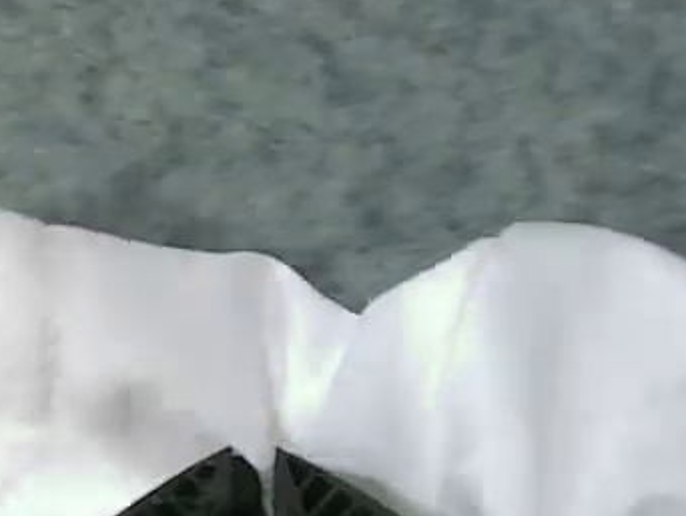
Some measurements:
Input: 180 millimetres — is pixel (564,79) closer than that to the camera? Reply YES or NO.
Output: YES
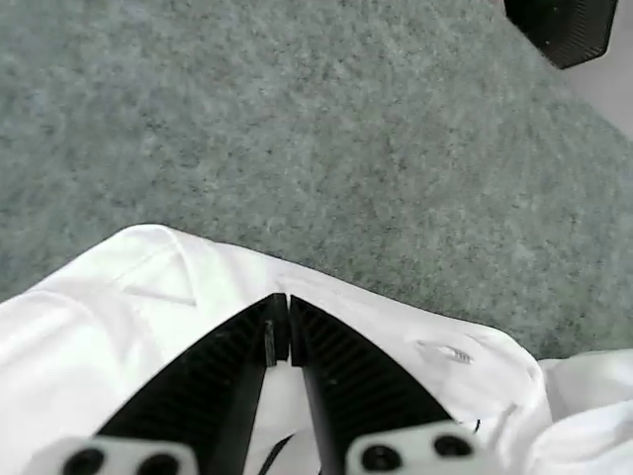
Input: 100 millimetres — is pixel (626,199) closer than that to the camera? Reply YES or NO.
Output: NO
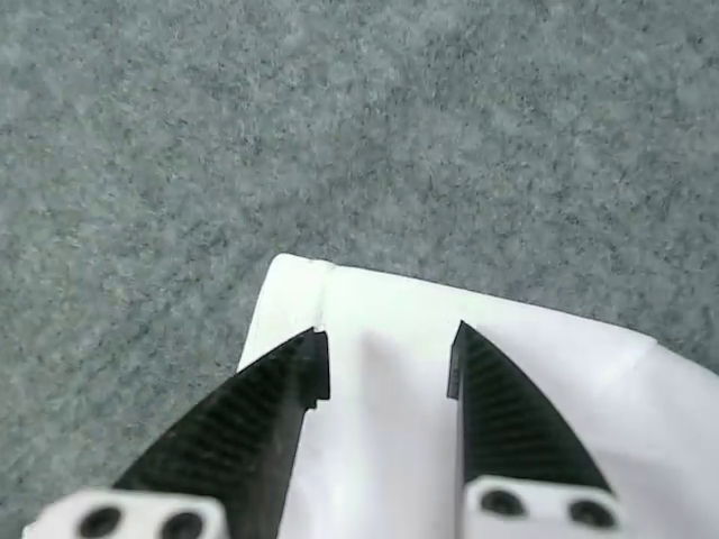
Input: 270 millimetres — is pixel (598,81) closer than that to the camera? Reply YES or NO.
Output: YES
